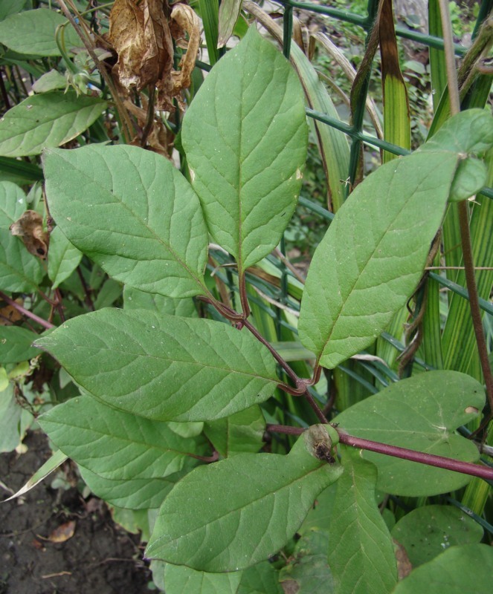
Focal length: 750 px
- Would you mind estimating how wide the green leaflet near (248, 147) is, in millimetres? Tell me briefly.
- 41 mm or so.
- Please, the length of the green leaflet near (248, 147), in millimetres? Tell me briefly.
- Estimated 83 mm.
- Which has more distance from the camera: the withered leaf near (192, 50) or the green leaflet near (248, 147)? Tell me briefly.
- The withered leaf, it's more distant.
